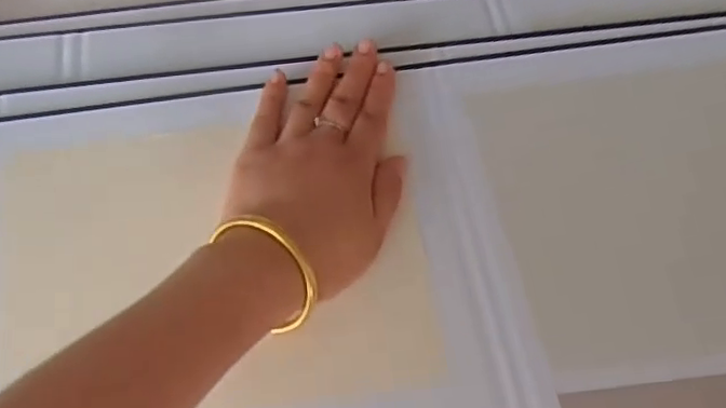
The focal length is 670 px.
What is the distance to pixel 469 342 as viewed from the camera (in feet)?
1.168

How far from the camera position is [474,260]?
375mm

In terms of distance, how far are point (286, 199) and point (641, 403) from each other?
0.296m

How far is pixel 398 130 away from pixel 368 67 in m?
0.043

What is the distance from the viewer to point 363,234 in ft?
1.121

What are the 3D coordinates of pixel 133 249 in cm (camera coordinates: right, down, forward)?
(-13.5, 2.7, 37.9)

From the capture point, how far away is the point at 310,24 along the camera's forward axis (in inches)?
17.37

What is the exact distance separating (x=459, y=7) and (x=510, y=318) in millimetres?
206

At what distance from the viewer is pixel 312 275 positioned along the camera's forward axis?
12.63 inches

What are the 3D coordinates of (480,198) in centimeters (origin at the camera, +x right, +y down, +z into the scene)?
(6.2, -0.5, 39.2)

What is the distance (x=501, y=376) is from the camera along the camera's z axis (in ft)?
1.162

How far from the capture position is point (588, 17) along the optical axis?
1.486ft

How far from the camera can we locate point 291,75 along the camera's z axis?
0.398m

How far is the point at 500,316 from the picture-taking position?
0.365 metres

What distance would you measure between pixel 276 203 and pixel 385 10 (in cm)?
18.3

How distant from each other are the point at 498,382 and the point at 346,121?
15.3 centimetres

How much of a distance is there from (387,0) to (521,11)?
0.086 m

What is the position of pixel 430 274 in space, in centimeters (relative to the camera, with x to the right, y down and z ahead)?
(3.2, 3.5, 36.5)
